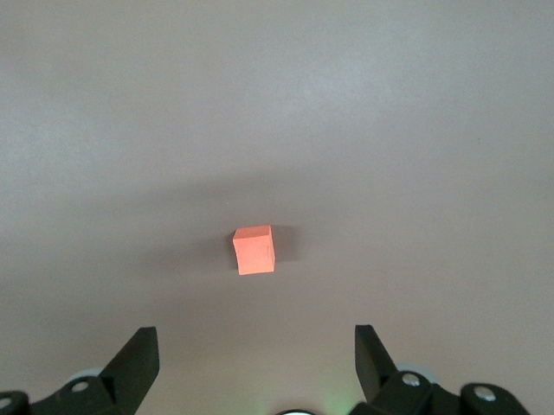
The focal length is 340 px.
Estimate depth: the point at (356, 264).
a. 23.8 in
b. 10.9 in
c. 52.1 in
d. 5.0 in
a
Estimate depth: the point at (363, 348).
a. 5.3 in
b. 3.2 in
a
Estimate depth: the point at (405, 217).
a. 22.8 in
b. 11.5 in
a
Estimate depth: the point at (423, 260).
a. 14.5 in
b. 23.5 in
b
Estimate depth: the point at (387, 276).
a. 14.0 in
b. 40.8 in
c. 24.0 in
c
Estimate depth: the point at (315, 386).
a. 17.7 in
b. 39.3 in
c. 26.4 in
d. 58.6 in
c
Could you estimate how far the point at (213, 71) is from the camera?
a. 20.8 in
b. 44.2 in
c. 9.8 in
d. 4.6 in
a
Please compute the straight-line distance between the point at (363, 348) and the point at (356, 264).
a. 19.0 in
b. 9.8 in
a
